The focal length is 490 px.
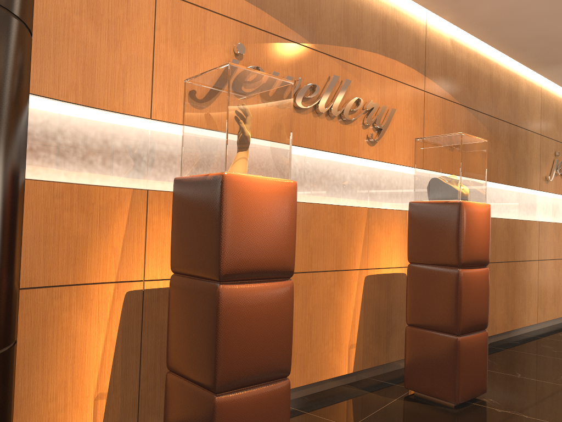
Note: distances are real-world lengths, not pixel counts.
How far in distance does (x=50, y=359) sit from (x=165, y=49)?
5.85 feet

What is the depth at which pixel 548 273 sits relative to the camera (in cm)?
665

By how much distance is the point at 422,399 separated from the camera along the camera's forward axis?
12.0 ft

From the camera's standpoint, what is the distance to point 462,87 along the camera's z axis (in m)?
5.11

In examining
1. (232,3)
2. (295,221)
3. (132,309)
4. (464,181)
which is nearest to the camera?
(295,221)

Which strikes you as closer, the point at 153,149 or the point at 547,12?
the point at 153,149

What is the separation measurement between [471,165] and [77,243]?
2780 millimetres

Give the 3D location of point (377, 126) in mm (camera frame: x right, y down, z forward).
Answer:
(816, -709, 4098)

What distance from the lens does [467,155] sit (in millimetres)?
3628

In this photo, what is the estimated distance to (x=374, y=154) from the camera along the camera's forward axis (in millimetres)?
4125

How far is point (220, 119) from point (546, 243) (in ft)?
19.4

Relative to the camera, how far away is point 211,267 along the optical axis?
217cm

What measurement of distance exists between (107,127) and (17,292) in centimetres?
148

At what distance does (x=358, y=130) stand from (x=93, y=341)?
254 centimetres

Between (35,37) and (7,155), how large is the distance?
140 cm

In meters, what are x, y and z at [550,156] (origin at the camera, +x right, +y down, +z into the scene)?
(3.70, -0.74, 6.69)

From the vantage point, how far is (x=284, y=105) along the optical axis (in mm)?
2415

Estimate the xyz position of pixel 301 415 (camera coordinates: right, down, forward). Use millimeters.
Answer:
(135, 1375, 3283)

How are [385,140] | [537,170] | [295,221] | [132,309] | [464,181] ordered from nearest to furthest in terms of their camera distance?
[295,221], [132,309], [464,181], [385,140], [537,170]

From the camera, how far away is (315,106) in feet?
12.0

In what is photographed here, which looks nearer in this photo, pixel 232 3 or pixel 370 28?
pixel 232 3

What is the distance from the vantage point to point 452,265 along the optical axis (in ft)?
11.7

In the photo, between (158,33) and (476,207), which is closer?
(158,33)
